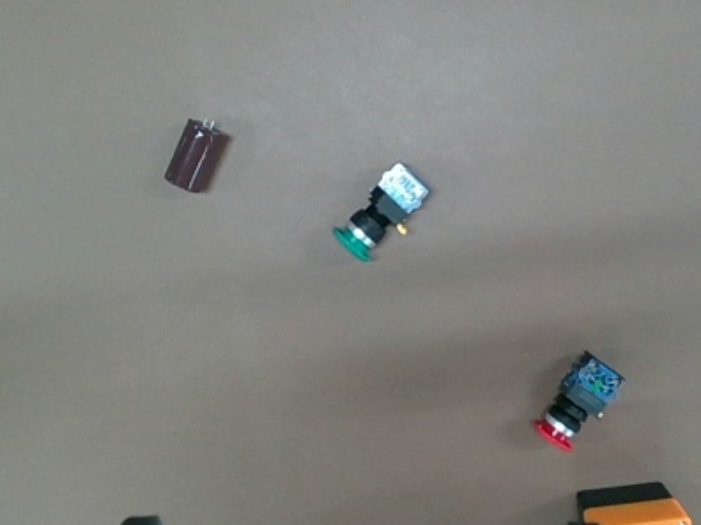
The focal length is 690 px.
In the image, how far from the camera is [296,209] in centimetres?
56.3

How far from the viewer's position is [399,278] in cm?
56.2

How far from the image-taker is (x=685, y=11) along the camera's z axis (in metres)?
0.508

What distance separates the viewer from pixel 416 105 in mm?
541

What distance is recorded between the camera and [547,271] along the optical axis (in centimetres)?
54.7

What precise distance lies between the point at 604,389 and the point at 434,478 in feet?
0.540

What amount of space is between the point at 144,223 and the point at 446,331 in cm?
26.4

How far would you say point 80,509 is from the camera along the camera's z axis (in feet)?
2.041

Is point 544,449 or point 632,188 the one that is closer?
point 632,188

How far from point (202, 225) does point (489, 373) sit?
0.266 m

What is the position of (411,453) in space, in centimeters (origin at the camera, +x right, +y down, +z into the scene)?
(5.3, 16.5, 58.1)

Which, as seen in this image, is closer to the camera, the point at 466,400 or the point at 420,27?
the point at 420,27

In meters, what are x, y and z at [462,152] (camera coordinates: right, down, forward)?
(0.090, -0.087, 0.542)

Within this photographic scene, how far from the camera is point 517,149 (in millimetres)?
537

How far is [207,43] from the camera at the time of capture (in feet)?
1.813

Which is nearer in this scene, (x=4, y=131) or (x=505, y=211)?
(x=505, y=211)

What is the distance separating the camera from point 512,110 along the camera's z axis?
20.98 inches

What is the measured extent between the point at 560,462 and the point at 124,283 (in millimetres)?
398

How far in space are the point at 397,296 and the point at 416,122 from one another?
0.460 ft

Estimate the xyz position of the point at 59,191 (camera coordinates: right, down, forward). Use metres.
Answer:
(-0.236, -0.057, 0.583)

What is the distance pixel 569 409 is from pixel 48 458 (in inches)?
17.77
